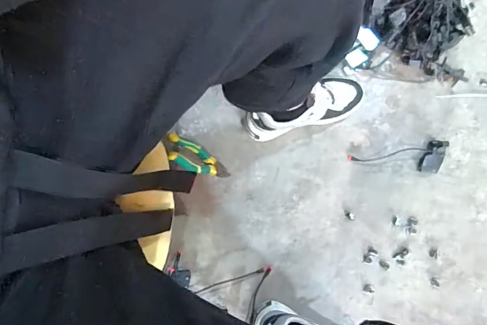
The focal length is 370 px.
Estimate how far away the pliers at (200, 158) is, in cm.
72.9
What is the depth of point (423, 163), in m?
0.79
